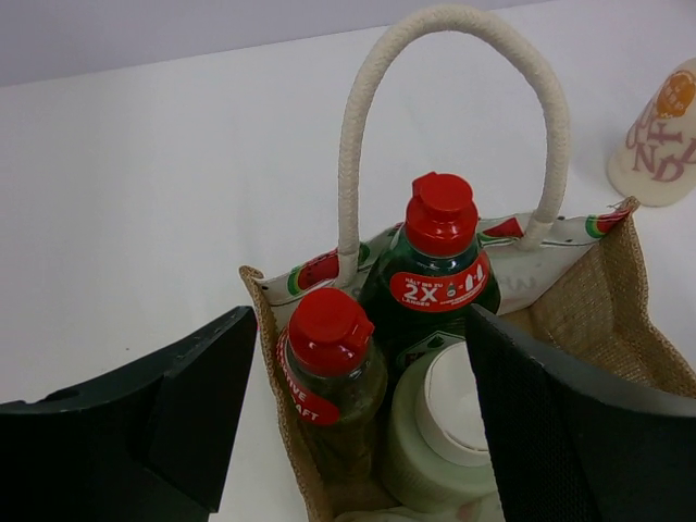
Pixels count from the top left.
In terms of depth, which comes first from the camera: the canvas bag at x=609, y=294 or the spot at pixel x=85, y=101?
Measured from the camera, the closer of the canvas bag at x=609, y=294 and the spot at pixel x=85, y=101 is the canvas bag at x=609, y=294.
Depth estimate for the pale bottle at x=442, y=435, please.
Looking through the camera, the pale bottle at x=442, y=435 is about 17.1 cm away.
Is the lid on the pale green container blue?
No, it's white.
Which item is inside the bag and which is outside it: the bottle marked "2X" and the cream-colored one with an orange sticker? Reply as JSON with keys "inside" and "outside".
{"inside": "bottle marked 2X", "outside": "cream-colored one with an orange sticker"}
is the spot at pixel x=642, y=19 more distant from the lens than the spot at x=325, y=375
Yes.
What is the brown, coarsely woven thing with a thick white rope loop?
A burlap bag
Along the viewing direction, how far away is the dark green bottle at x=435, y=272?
The distance from the camera to the dark green bottle at x=435, y=272 comes out to 18.5 cm.
